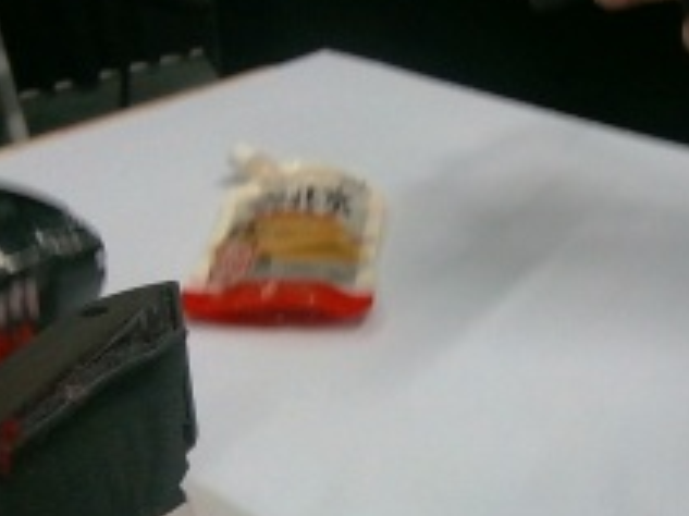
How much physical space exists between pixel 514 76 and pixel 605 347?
103.0 cm

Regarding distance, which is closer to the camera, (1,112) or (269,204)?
(269,204)

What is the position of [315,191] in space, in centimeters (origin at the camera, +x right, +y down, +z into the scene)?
(-1.6, -4.0, 44.1)

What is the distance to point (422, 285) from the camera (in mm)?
375

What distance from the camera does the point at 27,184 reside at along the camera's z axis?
0.48m

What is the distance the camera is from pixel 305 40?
1590mm

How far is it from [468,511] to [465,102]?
0.44 m

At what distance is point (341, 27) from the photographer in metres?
1.51

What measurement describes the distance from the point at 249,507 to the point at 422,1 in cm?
124.3

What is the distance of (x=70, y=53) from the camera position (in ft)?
7.95

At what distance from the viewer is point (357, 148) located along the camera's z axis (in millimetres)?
528

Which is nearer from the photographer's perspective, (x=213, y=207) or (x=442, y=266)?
(x=442, y=266)

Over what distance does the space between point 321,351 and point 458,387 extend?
0.217 ft

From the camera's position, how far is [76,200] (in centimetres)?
45.8

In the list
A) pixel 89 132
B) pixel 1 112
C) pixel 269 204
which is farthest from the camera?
pixel 1 112

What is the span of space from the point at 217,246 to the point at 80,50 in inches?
89.57

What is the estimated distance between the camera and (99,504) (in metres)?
0.07

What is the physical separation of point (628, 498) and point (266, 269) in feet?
0.65

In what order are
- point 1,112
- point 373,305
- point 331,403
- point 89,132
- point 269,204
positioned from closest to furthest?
point 331,403 → point 373,305 → point 269,204 → point 89,132 → point 1,112

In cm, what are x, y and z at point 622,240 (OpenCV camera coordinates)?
(16.9, -1.1, 41.4)

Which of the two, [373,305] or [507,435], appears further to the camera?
[373,305]

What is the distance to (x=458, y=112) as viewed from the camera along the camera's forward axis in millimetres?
598

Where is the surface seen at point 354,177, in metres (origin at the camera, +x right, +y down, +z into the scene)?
(0.008, -0.050, 0.459)
